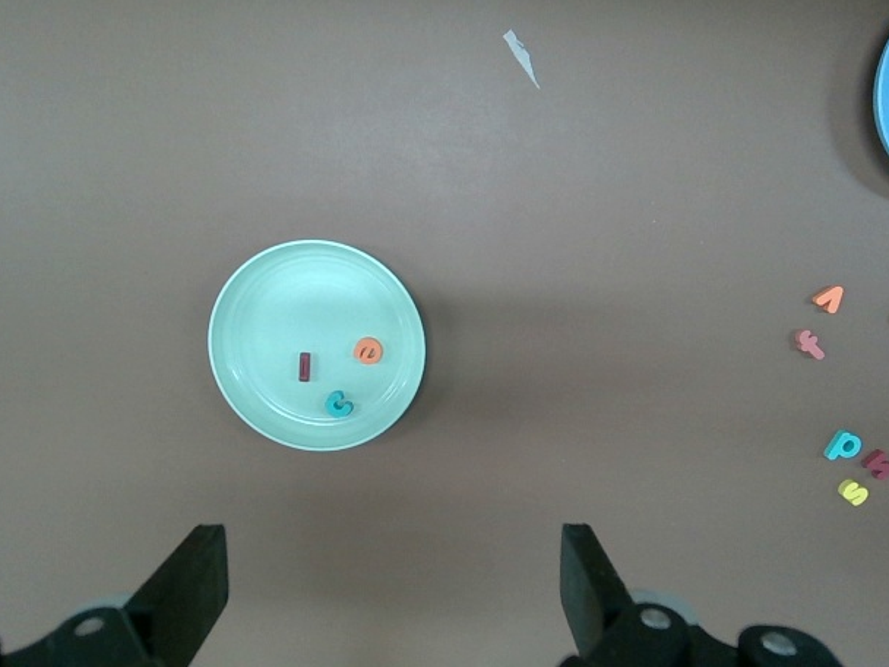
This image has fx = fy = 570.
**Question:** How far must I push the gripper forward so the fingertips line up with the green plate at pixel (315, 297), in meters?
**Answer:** Approximately 0.367 m.

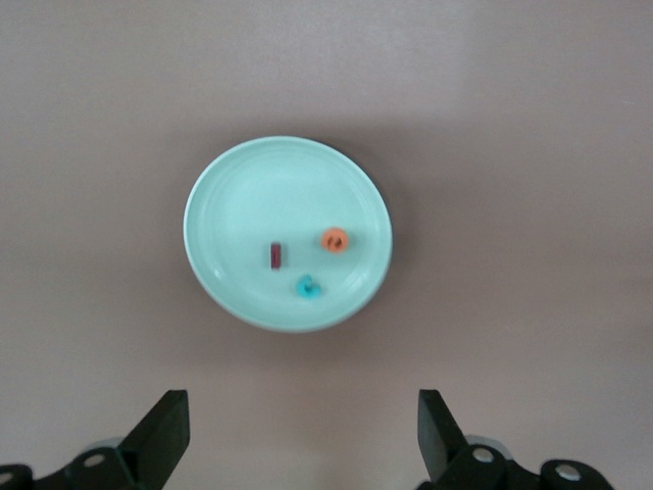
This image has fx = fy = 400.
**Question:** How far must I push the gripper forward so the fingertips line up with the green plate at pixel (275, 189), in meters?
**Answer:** Approximately 0.222 m.

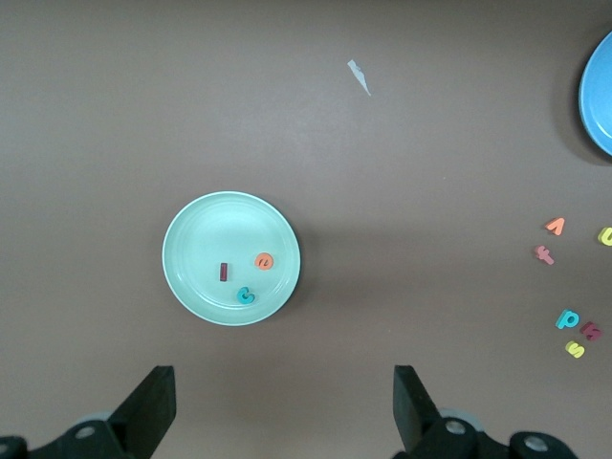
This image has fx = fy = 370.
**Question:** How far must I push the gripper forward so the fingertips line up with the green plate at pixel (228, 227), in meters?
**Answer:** Approximately 0.382 m.

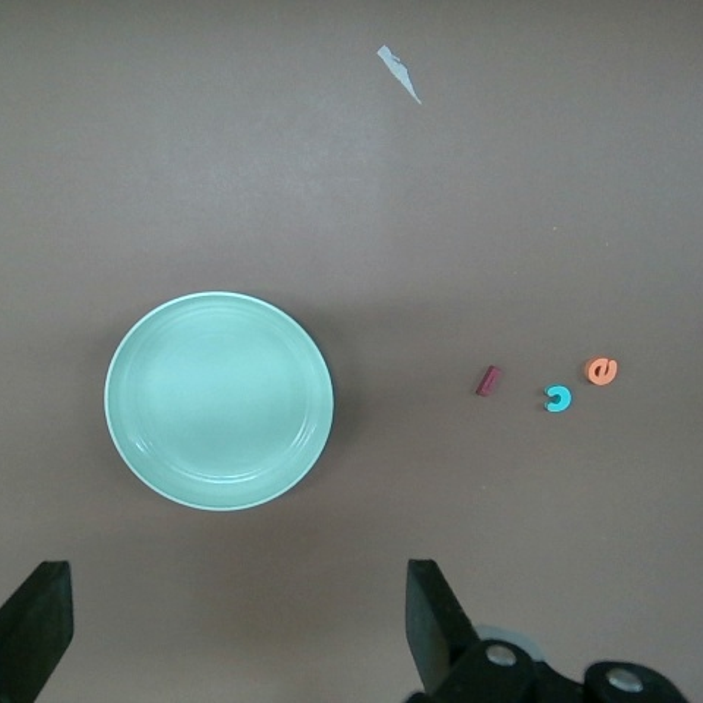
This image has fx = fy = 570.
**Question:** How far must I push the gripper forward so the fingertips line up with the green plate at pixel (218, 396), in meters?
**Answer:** Approximately 0.347 m.

